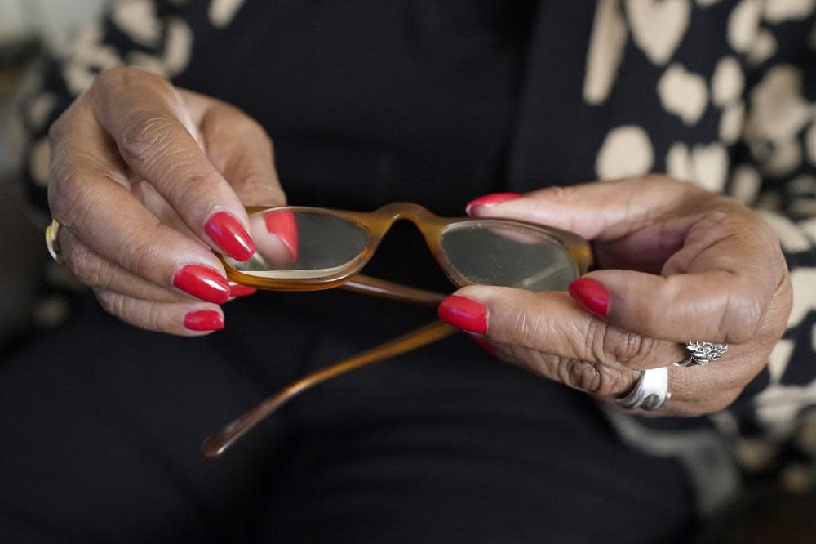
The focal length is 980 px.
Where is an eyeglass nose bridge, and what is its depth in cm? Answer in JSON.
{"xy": [407, 212], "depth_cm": 37.2}
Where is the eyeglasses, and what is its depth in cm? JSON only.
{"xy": [358, 238], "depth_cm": 36.0}
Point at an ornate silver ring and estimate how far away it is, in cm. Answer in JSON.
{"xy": [702, 354], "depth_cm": 32.3}
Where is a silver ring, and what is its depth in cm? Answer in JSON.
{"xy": [648, 390], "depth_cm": 34.6}
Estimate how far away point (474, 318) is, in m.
0.33
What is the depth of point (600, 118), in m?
0.43
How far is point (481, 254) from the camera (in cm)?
36.4
